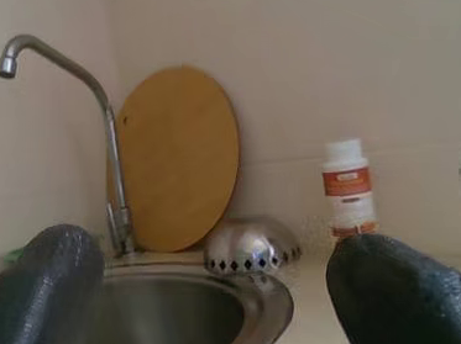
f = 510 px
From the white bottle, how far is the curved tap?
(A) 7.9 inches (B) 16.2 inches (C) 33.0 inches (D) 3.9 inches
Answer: (B) 16.2 inches
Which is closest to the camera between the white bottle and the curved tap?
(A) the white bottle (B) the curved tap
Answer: (A) the white bottle
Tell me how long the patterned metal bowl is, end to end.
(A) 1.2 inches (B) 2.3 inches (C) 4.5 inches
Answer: (C) 4.5 inches
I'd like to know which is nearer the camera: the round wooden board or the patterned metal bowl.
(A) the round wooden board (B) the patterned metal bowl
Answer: (B) the patterned metal bowl
